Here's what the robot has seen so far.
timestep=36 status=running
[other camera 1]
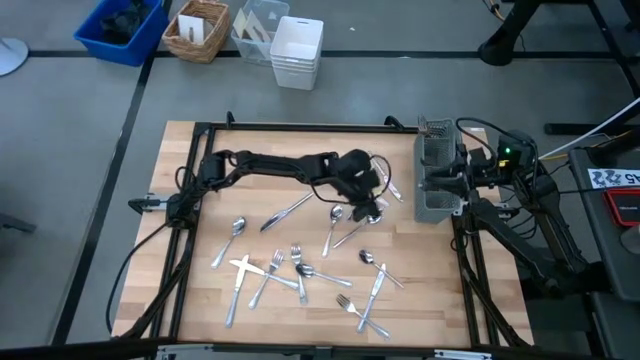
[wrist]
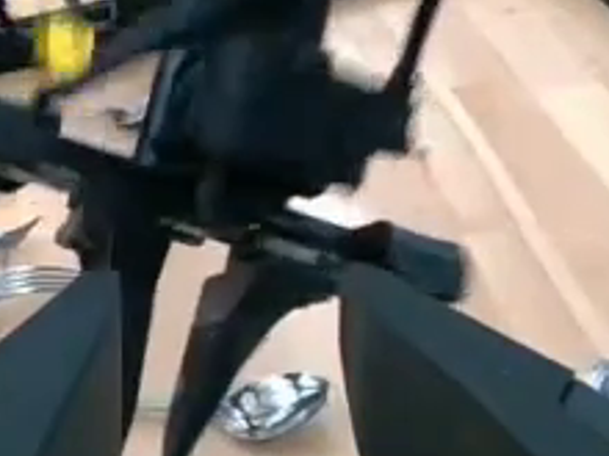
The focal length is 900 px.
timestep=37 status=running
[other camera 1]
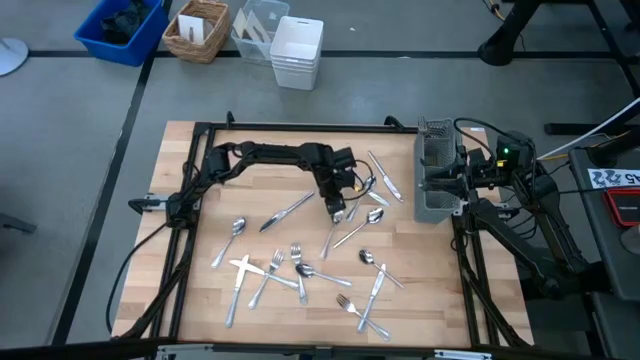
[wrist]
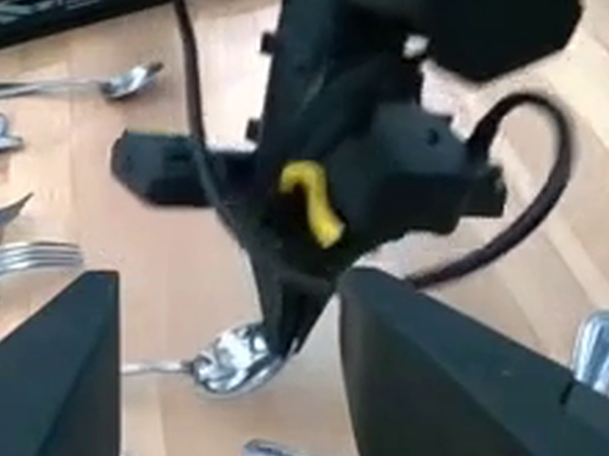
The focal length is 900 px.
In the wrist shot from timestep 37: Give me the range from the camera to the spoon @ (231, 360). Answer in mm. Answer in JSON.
{"value_mm": 471}
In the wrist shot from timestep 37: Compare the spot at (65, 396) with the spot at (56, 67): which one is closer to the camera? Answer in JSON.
{"value": "spot at (65, 396)"}
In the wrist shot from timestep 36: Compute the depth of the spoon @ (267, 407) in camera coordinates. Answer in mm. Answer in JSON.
{"value_mm": 451}
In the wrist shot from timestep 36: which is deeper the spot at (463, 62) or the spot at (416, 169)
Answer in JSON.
{"value": "spot at (463, 62)"}
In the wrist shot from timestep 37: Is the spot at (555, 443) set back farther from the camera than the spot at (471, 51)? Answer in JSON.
{"value": false}
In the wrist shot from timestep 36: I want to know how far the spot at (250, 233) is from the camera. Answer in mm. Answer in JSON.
{"value_mm": 300}
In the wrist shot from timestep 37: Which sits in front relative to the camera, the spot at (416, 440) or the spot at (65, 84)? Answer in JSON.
{"value": "spot at (416, 440)"}
